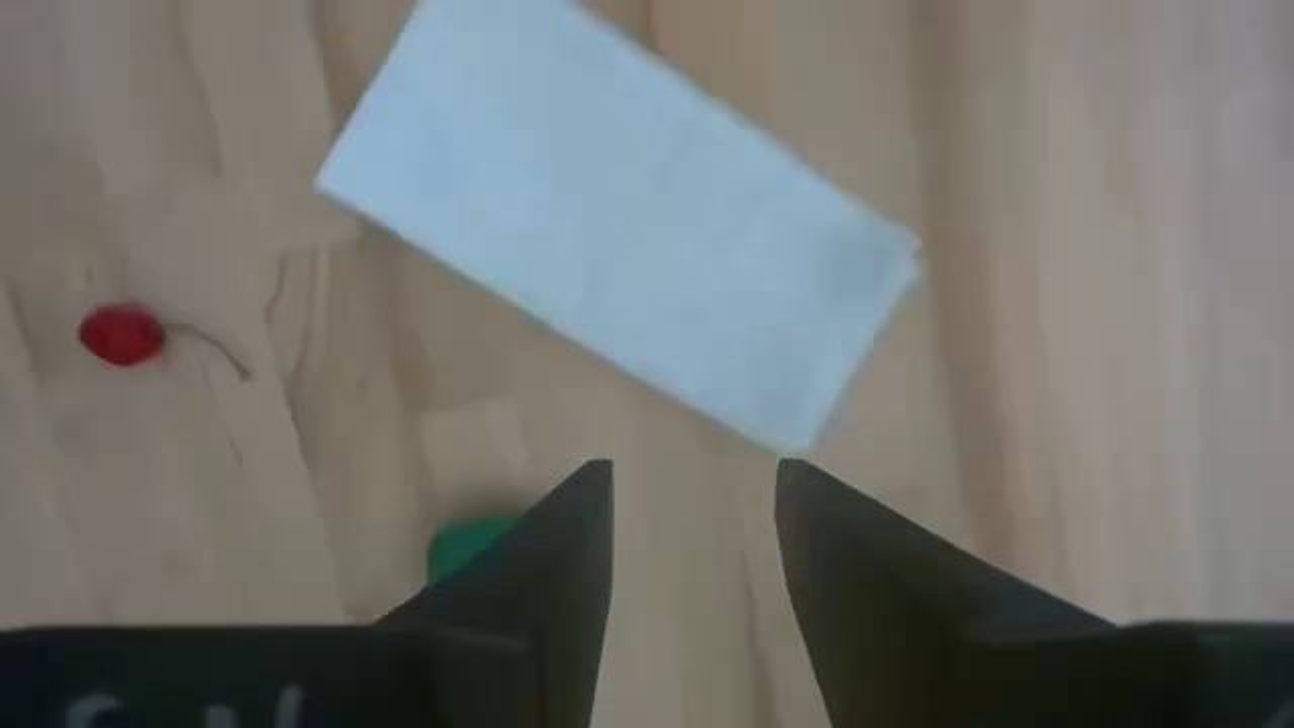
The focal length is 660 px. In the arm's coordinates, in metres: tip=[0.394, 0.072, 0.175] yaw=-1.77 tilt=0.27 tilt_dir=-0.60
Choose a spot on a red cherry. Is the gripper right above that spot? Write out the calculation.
Red cherry: pixel (124, 334)
Spot straight below the gripper: (624, 363)
Offset right in the picture ≈ -0.193 m
Offset up in the picture ≈ 0.013 m
Picture right, in the arm's axes = (cos(yaw), sin(yaw)) = (cos(-1.77), sin(-1.77)) = (-0.198, -0.980)
Picture up, in the arm's axes = (-sin(yaw), cos(yaw)) = (0.980, -0.198)
Move = offset right × picture right + offset up × picture up = -0.193 × (-0.198, -0.980) + 0.013 × (0.980, -0.198) = (0.051, 0.187) m
New position = tip + move = (0.394, 0.072) + (0.051, 0.187) = (0.445, 0.259) m
Length of the move = √(0.051² + 0.187²) = 0.194 m
Lined up (within 0.02 m)? 0.194 ≥ 0.02, so no
